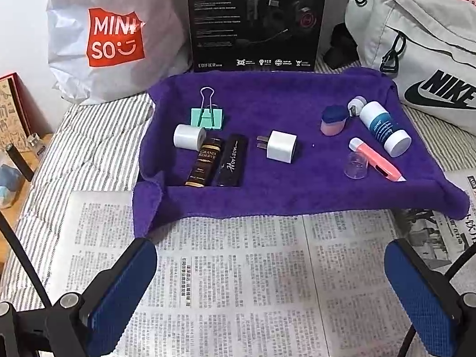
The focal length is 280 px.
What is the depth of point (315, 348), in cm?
19.3
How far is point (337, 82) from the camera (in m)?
0.400
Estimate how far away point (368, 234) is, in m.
0.270
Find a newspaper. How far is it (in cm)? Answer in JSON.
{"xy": [230, 300], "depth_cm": 22.1}
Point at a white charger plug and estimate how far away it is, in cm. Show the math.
Location: (281, 145)
Edge pixels: (272, 159), (279, 131)
Size in pixels = √((279 − 272)² + (159 − 131)²) = 29 px
Actual size ≈ 3.2 cm
Distance from the camera = focal length × actual size ÷ size in pixels = 280 × 3.2 ÷ 29 = 30.9 cm
